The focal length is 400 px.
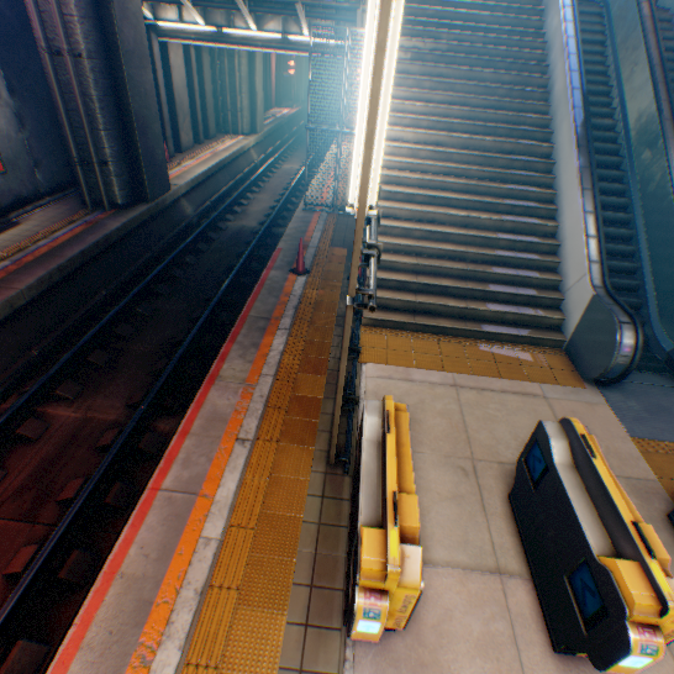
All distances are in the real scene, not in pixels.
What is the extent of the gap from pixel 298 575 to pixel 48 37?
13.2m

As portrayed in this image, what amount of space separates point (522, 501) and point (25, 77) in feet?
50.0

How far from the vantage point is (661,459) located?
5648 millimetres

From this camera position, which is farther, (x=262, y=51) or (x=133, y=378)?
(x=262, y=51)

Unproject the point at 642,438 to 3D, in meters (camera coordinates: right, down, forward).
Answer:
(4.63, 1.55, 5.95)

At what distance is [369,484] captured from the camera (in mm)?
3618

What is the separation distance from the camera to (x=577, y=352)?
23.9 ft

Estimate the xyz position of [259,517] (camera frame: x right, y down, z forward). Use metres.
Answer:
(-0.89, 2.07, 4.45)

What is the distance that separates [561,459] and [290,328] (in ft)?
16.5

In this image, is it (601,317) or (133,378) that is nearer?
(601,317)

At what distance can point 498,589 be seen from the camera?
4009 mm

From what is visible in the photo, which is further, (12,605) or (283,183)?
(283,183)

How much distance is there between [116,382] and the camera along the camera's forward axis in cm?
781

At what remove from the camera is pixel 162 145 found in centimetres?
1310

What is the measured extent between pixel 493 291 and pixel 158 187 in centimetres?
1111

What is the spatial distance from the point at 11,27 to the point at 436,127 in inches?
437

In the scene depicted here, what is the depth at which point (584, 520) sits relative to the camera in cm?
350

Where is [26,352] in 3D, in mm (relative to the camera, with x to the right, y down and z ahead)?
(-6288, 321, 7981)

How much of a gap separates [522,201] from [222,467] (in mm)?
8236

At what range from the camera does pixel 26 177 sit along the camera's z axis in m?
11.2

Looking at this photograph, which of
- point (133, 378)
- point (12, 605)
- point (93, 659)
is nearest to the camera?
point (93, 659)

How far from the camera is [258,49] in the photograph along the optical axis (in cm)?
1565

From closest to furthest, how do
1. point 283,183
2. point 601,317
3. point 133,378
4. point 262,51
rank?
point 601,317
point 133,378
point 262,51
point 283,183
